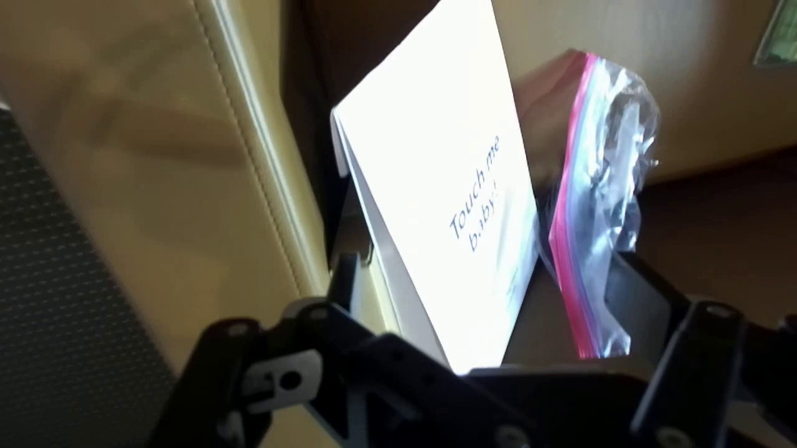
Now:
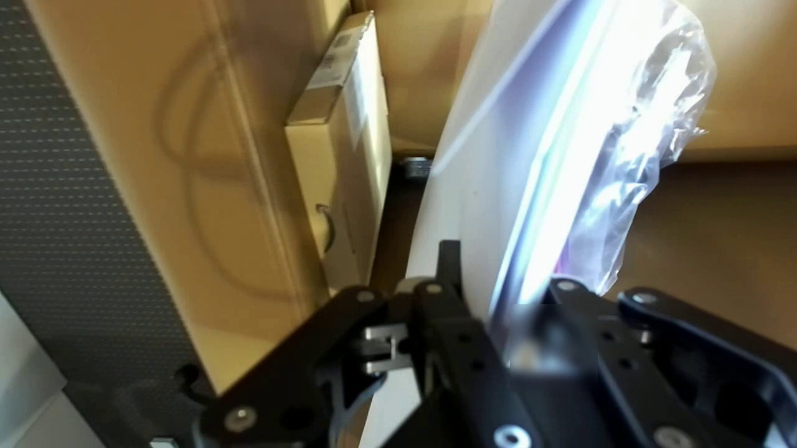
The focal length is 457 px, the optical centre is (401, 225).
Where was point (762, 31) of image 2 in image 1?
[691, 76]
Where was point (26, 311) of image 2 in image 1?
out of view
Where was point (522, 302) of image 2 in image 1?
moved
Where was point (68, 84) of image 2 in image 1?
[125, 296]
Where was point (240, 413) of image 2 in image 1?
on the gripper
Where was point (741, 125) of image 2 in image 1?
[686, 149]
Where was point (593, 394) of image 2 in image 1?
on the gripper
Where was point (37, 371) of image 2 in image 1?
out of view
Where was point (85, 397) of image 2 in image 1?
out of view
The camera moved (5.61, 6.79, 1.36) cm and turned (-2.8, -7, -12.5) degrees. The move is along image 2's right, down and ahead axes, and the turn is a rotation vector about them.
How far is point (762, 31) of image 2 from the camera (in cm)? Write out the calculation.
In image 1: (691, 76)
Lens distortion: small
Corrected for the turn = (691, 76) rotated by (2.8, 7, 12.5) degrees = (813, 116)
Parallax in y = 116 - 31 = 85 px
Pixels from centre = 116 - 225 = -109 px
Depth = (focal length × move down - pixels from centre × move ahead) / parallax = (457 × 6.79 - (-109) × 1.36) / 85 = (3103.03 - (-148.24)) / 85 = 3251.27 / 85 = 38.3 cm
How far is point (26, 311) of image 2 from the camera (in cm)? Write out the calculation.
In image 1: out of view, so can't triangulate
Depth by eye ≈ 143.4 cm
